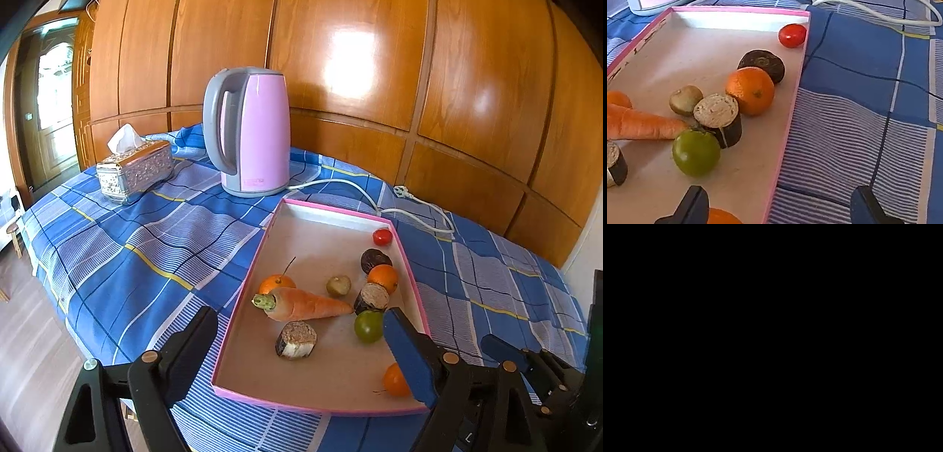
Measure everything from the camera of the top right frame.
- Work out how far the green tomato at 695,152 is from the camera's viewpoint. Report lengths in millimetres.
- 181 millimetres.
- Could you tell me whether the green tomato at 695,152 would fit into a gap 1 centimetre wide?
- No.
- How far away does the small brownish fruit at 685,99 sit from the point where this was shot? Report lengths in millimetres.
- 227 millimetres.
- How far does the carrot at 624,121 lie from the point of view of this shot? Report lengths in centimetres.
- 19 centimetres.
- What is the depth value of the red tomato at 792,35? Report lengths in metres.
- 0.30 metres.
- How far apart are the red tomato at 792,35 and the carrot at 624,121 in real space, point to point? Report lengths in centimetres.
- 19 centimetres.
